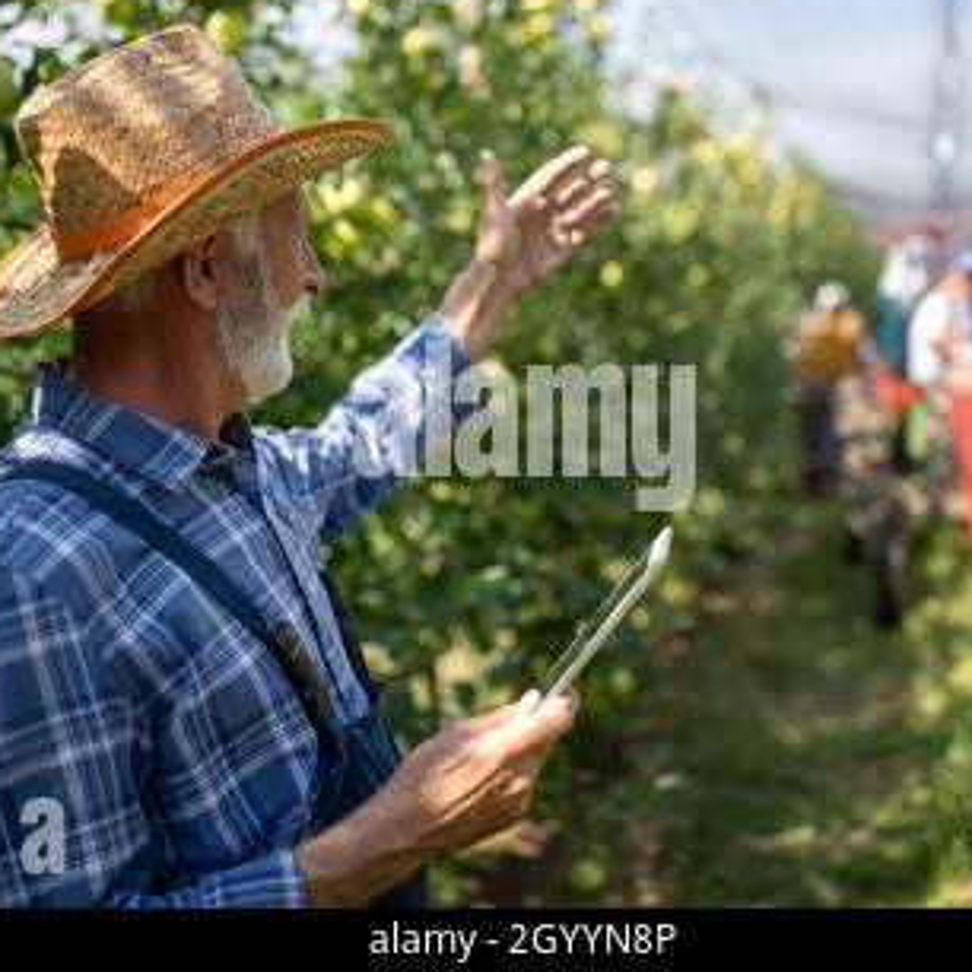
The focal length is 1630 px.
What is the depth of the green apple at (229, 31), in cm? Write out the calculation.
Edges: (211, 13), (244, 45)
Actual size ≈ 7.1 cm
Size in pixels = sqrt((244 - 211)^2 + (45 - 13)^2) = 46 px
Depth = focal length * actual size / size in pixels = 1630 * 7.1 / 46 = 251.6 cm
